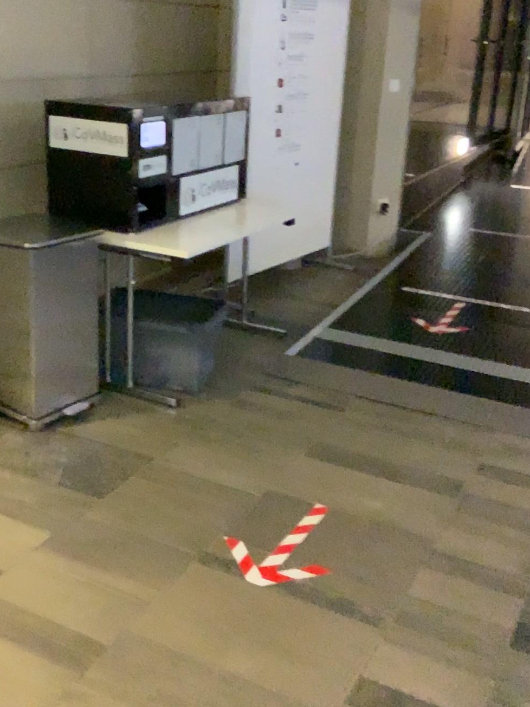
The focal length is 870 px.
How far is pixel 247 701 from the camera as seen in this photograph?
7.06ft

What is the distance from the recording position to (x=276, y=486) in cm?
313

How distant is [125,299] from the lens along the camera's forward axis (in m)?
3.92

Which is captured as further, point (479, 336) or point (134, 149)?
point (479, 336)

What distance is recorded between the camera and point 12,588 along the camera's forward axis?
2.49 m

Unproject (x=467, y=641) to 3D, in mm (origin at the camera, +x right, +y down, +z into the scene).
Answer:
(543, 771, 2417)

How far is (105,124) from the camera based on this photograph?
3586 millimetres

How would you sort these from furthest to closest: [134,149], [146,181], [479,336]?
1. [479,336]
2. [146,181]
3. [134,149]

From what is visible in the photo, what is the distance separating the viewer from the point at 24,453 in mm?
3240

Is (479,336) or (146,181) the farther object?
(479,336)

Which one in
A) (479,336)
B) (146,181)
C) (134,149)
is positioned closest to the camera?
(134,149)

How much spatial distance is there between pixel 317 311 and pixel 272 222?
60 centimetres

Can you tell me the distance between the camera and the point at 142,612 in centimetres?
243

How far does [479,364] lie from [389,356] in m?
0.43

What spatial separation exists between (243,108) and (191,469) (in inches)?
82.6

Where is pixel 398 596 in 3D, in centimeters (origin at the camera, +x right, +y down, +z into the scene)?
(38, 70, 257)

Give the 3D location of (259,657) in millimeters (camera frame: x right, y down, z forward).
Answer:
(-14, 782, 2301)

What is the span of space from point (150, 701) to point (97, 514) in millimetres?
850

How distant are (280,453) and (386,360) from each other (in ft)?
3.54

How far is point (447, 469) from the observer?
331cm

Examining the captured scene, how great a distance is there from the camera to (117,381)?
12.8 ft

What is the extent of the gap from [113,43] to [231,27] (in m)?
0.66
